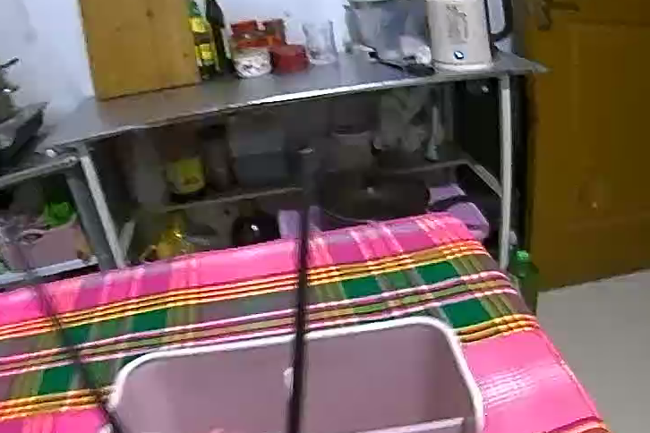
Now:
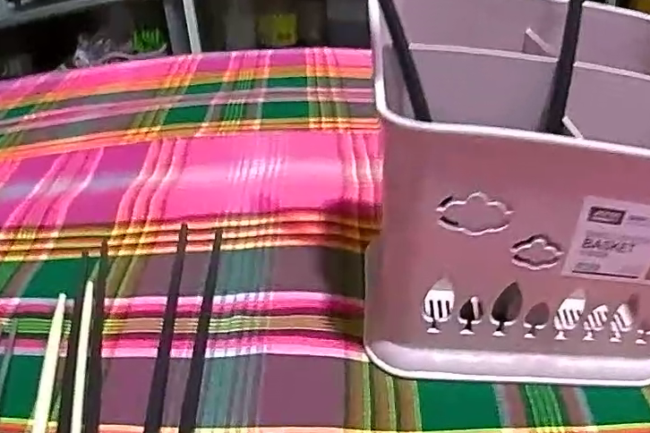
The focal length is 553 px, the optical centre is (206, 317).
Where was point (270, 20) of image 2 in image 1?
[176, 167]
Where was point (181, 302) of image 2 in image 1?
out of view
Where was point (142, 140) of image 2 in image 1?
[20, 413]
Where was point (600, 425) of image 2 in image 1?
out of view
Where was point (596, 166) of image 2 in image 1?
out of view
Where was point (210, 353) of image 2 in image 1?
out of view
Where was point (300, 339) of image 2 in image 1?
out of view
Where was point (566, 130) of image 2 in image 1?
out of view
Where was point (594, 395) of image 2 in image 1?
out of view
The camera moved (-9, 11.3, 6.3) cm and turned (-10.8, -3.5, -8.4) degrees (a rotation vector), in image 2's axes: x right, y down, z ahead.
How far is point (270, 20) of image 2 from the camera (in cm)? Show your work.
Same point in image 1: (176, 167)
Lens distortion: too large to triangulate
Estimated depth ≈ 137.3 cm
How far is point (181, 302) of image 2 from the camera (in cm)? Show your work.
Same point in image 1: out of view, so can't triangulate
Estimated depth ≈ 27.2 cm
